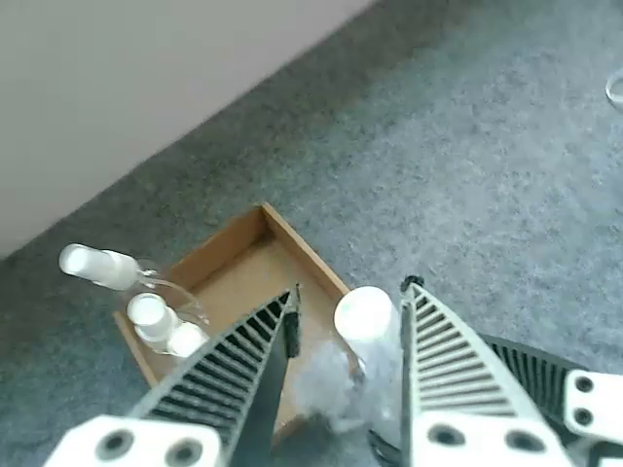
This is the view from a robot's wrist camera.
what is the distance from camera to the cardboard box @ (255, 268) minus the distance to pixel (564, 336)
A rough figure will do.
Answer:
6 centimeters more distance.
